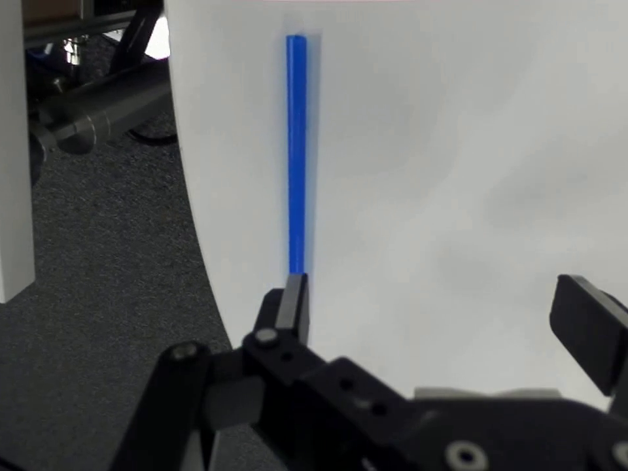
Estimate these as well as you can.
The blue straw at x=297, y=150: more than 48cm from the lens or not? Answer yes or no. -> no
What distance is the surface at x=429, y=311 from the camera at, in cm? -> I'd estimate 23.8cm.
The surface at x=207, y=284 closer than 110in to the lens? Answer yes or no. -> yes
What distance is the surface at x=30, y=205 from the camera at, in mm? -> The camera is 264mm from the surface at x=30, y=205.
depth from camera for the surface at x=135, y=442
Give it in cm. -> Its depth is about 8.4cm.
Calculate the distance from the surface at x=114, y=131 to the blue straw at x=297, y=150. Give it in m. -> It's about 0.175m.
